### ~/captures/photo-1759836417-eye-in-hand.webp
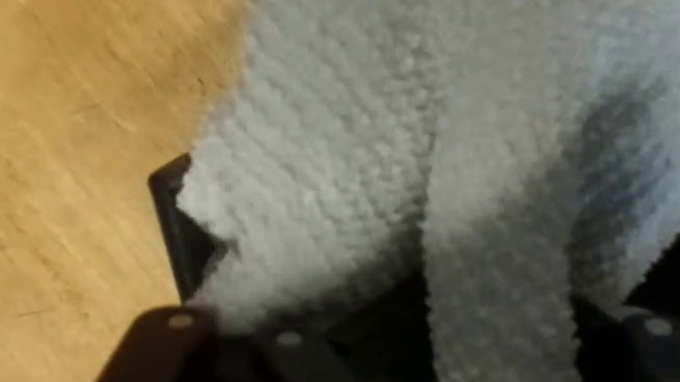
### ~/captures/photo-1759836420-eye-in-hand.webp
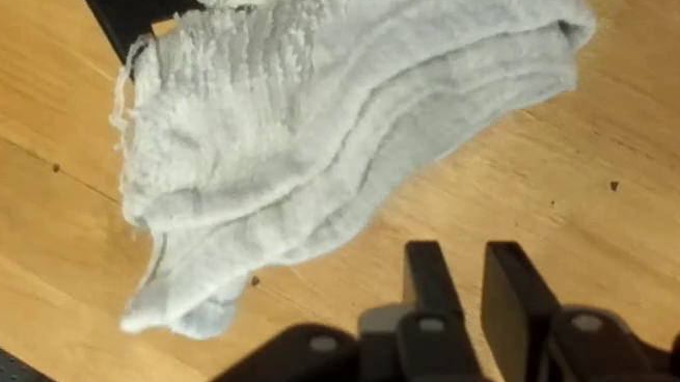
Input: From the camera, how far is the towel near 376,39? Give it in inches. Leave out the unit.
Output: 7.0
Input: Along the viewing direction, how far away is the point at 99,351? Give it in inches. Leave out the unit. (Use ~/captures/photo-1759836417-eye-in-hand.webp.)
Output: 12.7
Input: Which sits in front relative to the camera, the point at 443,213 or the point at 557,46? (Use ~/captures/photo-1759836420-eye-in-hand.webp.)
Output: point at 557,46
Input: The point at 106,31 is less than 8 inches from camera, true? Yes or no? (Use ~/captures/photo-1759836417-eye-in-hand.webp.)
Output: No.
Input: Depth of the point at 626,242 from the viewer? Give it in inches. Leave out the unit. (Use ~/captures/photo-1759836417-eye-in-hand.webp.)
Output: 5.6
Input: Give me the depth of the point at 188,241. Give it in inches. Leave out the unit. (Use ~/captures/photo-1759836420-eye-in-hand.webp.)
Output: 7.9
